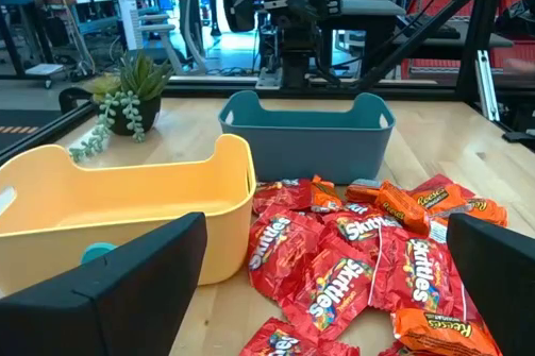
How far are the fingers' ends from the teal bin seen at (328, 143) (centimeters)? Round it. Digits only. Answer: 27
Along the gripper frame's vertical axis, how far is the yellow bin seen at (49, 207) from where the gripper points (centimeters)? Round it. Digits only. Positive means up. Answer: -9
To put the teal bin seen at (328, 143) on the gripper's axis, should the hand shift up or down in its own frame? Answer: down
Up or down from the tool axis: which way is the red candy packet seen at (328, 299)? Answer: down
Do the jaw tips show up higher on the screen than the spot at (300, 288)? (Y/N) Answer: Y
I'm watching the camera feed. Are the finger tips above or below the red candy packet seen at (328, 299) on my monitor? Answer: above
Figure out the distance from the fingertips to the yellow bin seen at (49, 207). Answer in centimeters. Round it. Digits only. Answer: 33
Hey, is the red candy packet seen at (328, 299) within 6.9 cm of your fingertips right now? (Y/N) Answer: N
